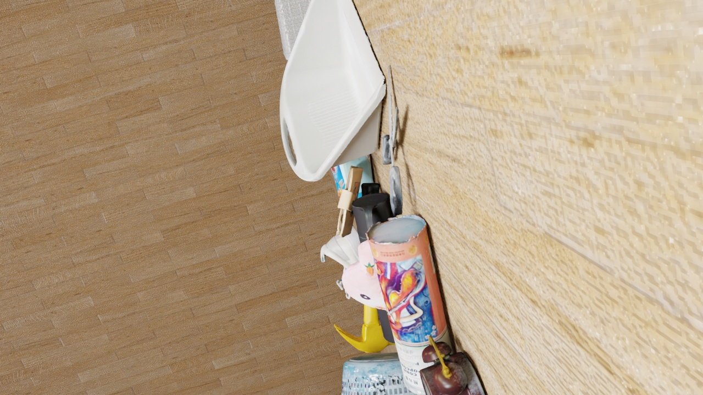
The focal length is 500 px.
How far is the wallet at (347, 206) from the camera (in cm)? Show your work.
Edges: (354, 166), (341, 236)
Physical size across the line of sight ≈ 11.7 cm
Size in pixels = sqrt((354 - 341)^2 + (236 - 166)^2) = 71 px
Depth = focal length * physical size / size in pixels = 500 * 11.7 / 71 = 82.4 cm
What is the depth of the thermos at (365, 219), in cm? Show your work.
Edges: (369, 194), (394, 342)
Physical size across the line of sight ≈ 24.0 cm
Size in pixels = sqrt((394 - 369)^2 + (342 - 194)^2) = 150 px
Depth = focal length * physical size / size in pixels = 500 * 24.0 / 150 = 80.0 cm
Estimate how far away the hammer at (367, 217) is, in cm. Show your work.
Edges: (364, 183), (366, 352)
Physical size across the line of sight ≈ 29.4 cm
Size in pixels = sqrt((366 - 364)^2 + (352 - 183)^2) = 169 px
Depth = focal length * physical size / size in pixels = 500 * 29.4 / 169 = 87.0 cm
